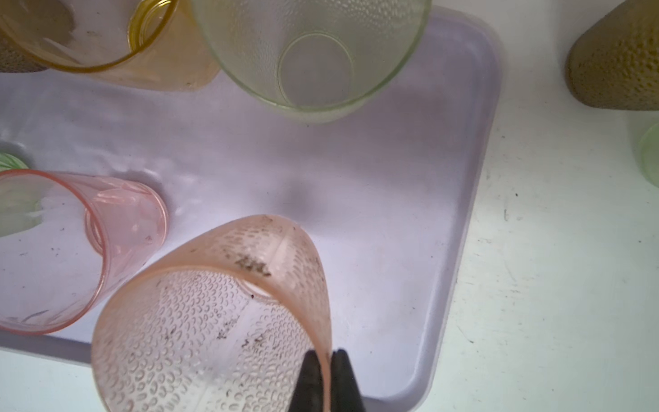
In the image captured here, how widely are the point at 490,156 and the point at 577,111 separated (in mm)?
69

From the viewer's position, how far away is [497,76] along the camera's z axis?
0.21m

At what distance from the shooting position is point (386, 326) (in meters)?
0.23

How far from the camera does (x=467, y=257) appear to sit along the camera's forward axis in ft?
0.75

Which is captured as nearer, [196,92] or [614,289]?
[196,92]

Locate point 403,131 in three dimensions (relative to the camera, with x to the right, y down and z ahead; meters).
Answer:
(0.052, -0.049, 0.211)

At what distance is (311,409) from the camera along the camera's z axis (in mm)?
72

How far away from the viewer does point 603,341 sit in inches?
9.44

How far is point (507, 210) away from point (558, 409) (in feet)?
0.51

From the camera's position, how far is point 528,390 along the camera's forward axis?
244mm

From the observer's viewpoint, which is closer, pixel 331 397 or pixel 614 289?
pixel 331 397

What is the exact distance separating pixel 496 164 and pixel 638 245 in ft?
0.41

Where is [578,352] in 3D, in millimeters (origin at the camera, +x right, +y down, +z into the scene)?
(191, 105, 241)

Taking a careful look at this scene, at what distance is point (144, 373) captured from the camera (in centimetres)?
10.2

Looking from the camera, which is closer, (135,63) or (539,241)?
(135,63)

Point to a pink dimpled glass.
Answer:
(213, 337)

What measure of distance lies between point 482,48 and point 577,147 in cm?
9.7

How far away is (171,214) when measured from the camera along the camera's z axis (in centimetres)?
21.5
